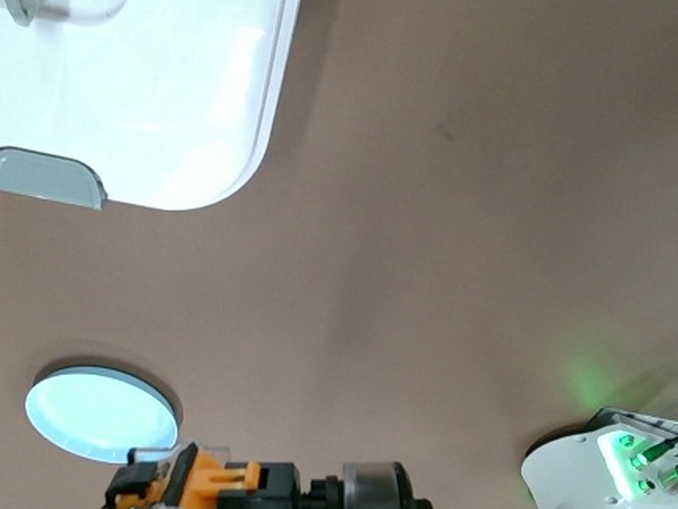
What distance separates the spot at pixel <163, 155> from the spot at pixel <376, 328>?
A. 36.0 cm
B. 10.2 cm
C. 19.1 cm
Answer: A. 36.0 cm
Depth to the spot at pixel <468, 437>, please.
A. 52.0 cm
B. 76.5 cm
C. 35.3 cm
D. 24.0 cm
Answer: B. 76.5 cm
Depth estimate for the spot at pixel <337, 141>, please.
A. 134.2 cm
B. 30.8 cm
C. 82.2 cm
D. 50.3 cm
Answer: D. 50.3 cm
I'd like the distance from the camera to the spot at pixel <271, 448>.
A. 704.1 cm
B. 78.6 cm
C. 339.0 cm
D. 163.2 cm
Answer: B. 78.6 cm
Roughly how far is the spot at pixel <523, 209> from the spot at pixel <337, 141> in the actual scene?
A. 10.8 cm
B. 17.5 cm
Answer: B. 17.5 cm
How far is the spot at pixel <523, 209> from me, looking through this camera?
A. 54.4 cm
B. 26.1 cm
C. 37.7 cm
D. 18.1 cm
Answer: A. 54.4 cm
how far away is the spot at pixel <177, 233> from the camera in this shot
A. 56.2 cm
B. 123.3 cm
C. 25.6 cm
D. 270.6 cm
Answer: A. 56.2 cm
